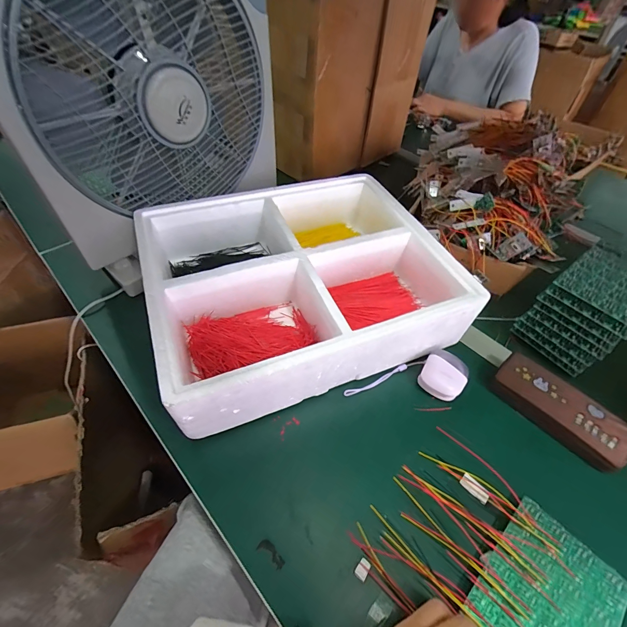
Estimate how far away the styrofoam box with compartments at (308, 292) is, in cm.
47.1
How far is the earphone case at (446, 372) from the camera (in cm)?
42.8
